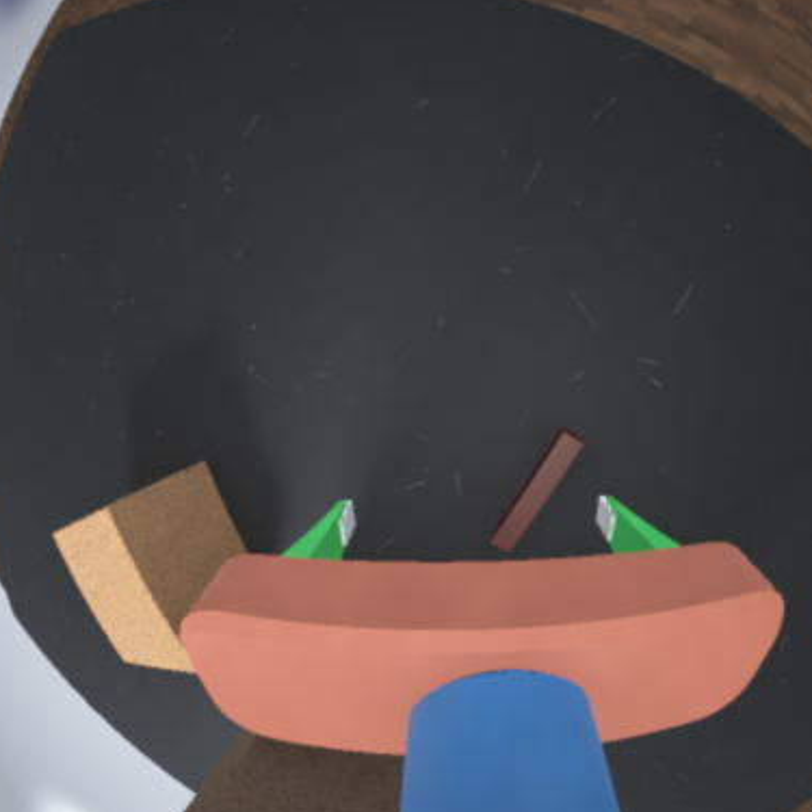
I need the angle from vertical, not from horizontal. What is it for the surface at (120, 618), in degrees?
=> 90
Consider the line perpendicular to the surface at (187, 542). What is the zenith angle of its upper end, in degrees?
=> 90
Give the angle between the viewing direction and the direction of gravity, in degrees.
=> 20
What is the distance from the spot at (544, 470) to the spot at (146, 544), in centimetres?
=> 21.7
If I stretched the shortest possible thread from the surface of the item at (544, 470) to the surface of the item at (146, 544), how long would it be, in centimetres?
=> 16.7
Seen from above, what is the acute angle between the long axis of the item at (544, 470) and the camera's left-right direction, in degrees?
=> 63
